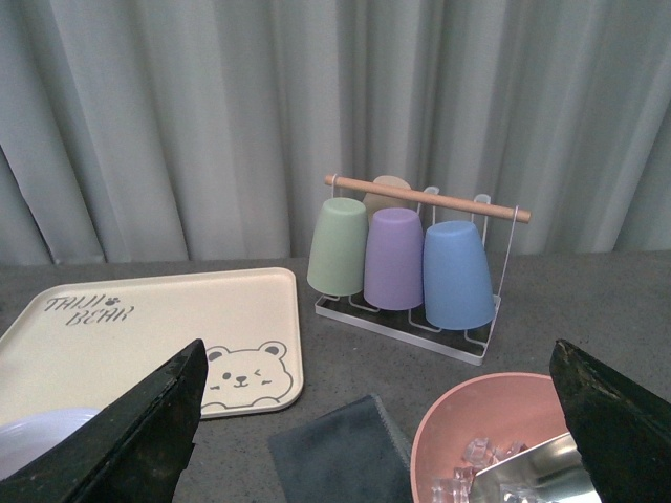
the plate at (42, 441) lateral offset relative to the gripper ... Left: 28.0 cm
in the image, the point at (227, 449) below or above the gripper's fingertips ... Below
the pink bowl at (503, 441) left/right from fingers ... Right: 14.1 cm
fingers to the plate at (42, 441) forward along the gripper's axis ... 16.8 cm
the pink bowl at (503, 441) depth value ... 37.1 cm
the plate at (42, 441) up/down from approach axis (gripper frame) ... Down: 27.0 cm
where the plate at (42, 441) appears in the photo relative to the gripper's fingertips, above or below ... Below
